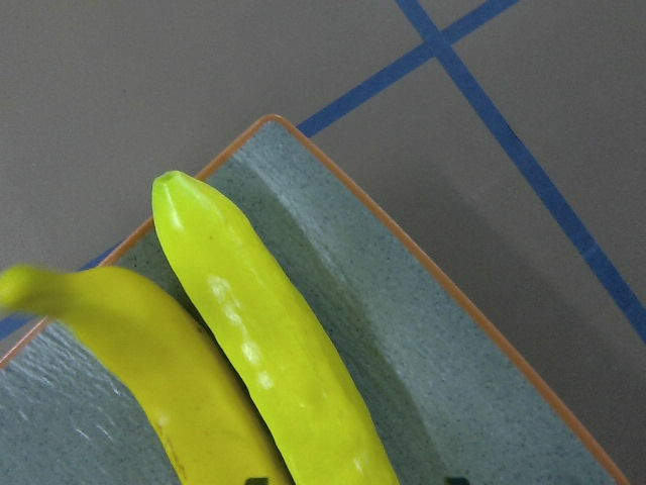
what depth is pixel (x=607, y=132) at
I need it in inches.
About 9.7 inches from the camera.
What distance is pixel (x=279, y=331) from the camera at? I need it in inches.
Estimated at 6.9 inches.
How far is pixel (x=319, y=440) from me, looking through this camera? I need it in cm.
About 16.9 centimetres.
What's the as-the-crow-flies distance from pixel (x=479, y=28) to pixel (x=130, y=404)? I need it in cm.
Around 26.1 centimetres.
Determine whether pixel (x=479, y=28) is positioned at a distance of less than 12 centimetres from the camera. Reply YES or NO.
NO.
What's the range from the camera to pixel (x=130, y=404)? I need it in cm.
Roughly 20.6 centimetres.
